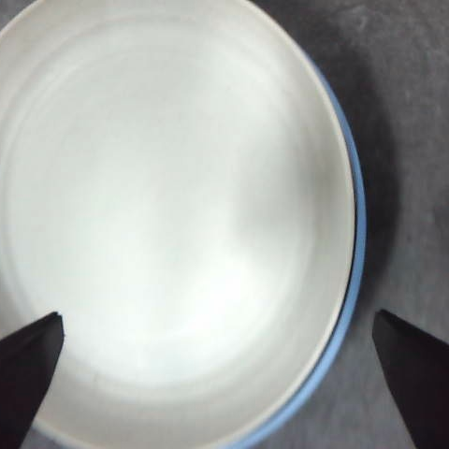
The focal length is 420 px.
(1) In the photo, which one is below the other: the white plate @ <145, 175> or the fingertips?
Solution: the fingertips
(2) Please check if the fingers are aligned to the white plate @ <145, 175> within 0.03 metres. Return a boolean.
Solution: false
